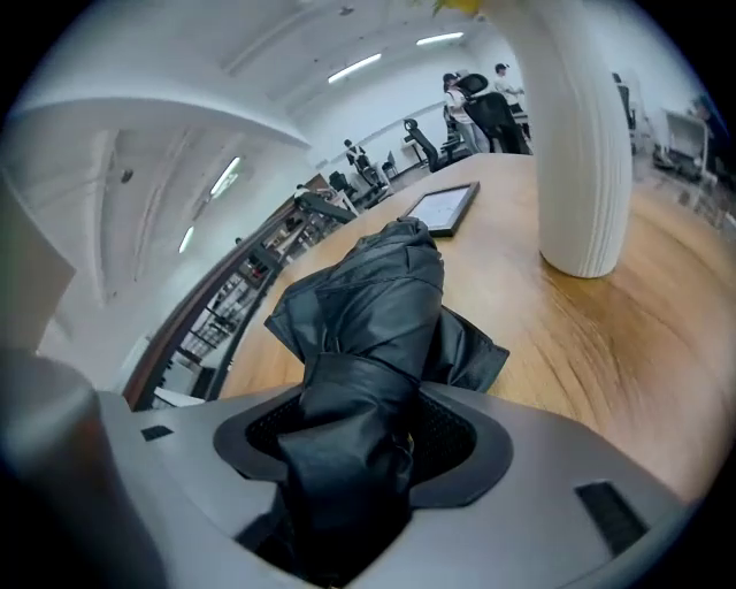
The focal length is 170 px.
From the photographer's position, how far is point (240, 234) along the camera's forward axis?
17.512 ft

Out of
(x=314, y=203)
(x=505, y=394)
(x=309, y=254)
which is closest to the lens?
(x=505, y=394)

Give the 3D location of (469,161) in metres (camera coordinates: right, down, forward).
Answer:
(0.365, -0.474, 0.479)

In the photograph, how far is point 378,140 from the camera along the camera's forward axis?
4066 mm

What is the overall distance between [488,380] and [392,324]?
115 mm

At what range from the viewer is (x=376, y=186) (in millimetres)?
4296

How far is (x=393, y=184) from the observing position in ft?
14.407

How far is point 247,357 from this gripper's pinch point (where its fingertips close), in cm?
43.3

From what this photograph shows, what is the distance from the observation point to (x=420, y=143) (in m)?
1.748

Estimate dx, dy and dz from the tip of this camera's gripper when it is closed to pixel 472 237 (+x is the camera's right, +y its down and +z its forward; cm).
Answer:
(16.9, -14.1, 13.3)

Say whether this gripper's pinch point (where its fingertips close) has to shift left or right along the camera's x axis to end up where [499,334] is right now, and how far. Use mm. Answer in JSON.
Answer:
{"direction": "right", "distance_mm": 132}

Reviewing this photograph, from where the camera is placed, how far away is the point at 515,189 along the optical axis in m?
0.250

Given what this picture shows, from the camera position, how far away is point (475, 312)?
167 millimetres

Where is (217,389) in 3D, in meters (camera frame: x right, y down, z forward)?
(-0.482, 0.307, 0.416)

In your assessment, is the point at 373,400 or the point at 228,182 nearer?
the point at 373,400

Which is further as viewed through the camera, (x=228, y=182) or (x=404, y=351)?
(x=228, y=182)

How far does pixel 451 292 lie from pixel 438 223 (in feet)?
0.521

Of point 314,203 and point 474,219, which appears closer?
point 474,219

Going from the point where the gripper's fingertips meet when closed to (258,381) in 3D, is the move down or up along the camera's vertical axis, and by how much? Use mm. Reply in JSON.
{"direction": "down", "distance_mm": 120}

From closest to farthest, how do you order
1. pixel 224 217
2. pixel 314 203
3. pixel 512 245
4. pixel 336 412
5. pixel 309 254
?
pixel 336 412 → pixel 512 245 → pixel 309 254 → pixel 314 203 → pixel 224 217

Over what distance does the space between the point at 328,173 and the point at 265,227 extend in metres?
4.825

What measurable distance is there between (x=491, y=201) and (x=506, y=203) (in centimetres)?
3.1

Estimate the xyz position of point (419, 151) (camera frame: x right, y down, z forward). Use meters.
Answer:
(1.565, -4.331, 4.284)

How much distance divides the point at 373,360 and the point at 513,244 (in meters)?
0.241

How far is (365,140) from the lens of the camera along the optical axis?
4.051 meters

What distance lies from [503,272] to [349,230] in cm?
52.3

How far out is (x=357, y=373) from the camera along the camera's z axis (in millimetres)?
76
